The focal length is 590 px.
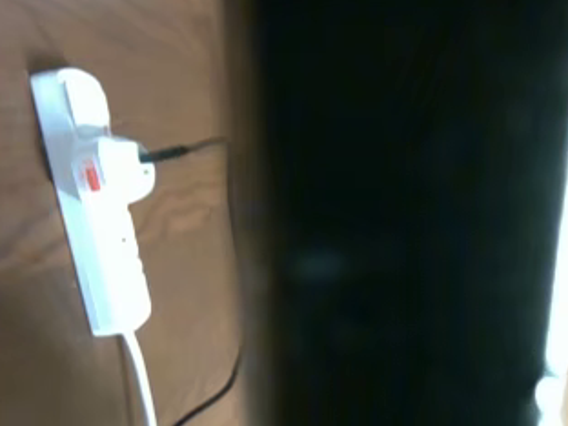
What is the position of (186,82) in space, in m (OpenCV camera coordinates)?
(-0.114, -0.158, 0.758)

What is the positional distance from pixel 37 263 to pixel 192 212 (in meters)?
0.27

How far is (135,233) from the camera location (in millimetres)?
575

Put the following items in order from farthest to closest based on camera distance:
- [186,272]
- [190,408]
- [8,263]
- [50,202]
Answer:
1. [186,272]
2. [190,408]
3. [50,202]
4. [8,263]

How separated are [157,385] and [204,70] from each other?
43.2cm

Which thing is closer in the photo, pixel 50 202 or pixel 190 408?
pixel 50 202

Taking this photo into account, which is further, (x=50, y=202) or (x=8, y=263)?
(x=50, y=202)

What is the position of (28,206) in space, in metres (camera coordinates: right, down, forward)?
(-0.174, -0.004, 0.447)

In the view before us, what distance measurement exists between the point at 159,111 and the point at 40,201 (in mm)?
237

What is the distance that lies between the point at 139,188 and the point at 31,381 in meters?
0.15

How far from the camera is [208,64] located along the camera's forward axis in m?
0.84

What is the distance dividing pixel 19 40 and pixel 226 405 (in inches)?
16.99

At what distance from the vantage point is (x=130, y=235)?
0.52m

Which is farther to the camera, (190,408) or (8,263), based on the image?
(190,408)

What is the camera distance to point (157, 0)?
714 millimetres

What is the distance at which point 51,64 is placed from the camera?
1.654 feet

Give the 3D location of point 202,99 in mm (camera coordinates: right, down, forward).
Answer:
(-100, -147, 802)

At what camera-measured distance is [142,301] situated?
512 millimetres

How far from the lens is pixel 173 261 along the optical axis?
64.0 cm

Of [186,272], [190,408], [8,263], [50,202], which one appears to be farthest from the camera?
[186,272]

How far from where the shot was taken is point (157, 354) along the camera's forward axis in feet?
1.88

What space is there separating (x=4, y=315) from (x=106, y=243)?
97mm

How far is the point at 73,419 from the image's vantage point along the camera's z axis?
0.45 m
